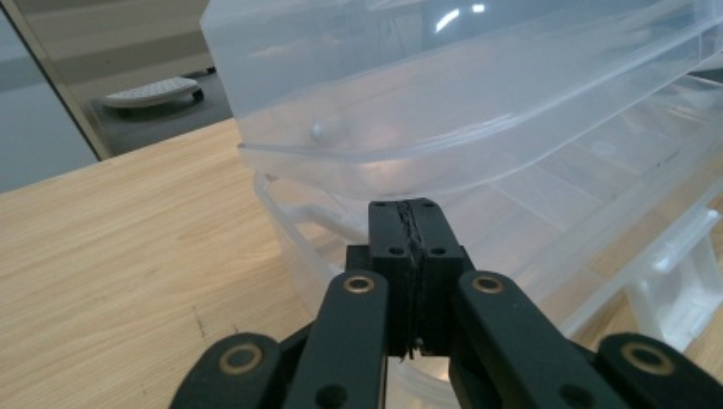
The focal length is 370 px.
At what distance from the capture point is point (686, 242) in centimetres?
18.3

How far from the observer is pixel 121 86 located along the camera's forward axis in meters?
1.215

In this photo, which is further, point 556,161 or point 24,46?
point 24,46

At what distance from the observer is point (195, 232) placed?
0.336 metres

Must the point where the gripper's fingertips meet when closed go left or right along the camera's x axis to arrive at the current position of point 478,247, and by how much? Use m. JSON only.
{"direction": "right", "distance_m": 0.084}

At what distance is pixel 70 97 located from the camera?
1.144 m

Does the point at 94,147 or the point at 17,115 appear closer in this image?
the point at 17,115

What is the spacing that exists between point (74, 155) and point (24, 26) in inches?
15.23

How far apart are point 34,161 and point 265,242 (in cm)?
127.2

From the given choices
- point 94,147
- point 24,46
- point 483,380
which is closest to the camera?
point 483,380

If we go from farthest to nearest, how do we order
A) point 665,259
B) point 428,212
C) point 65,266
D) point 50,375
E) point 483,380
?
point 65,266 > point 50,375 > point 665,259 > point 428,212 > point 483,380

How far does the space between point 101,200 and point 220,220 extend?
0.448 ft

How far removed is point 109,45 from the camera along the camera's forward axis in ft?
3.733

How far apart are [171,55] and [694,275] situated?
1449mm

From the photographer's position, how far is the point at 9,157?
1.117 m

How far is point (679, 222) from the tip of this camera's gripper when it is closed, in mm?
180

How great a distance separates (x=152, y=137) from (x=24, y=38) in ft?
1.961

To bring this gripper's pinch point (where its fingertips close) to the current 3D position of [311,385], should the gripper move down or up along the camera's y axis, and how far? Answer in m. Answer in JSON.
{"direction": "down", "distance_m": 0.017}

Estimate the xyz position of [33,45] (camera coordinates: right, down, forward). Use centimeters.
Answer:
(-92.2, -44.5, 103.0)

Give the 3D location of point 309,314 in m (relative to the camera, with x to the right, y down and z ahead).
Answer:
(-0.039, 0.081, 0.270)

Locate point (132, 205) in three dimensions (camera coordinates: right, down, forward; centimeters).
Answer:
(-22.9, 0.1, 36.7)

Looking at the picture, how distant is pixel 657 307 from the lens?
0.187 meters

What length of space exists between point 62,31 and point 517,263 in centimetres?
136.0

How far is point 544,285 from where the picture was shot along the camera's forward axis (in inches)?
10.28

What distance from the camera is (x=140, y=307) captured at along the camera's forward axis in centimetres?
28.0

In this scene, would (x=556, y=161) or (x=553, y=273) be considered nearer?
(x=553, y=273)

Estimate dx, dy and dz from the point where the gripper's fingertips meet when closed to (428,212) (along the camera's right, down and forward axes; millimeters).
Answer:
(9, -5, -11)
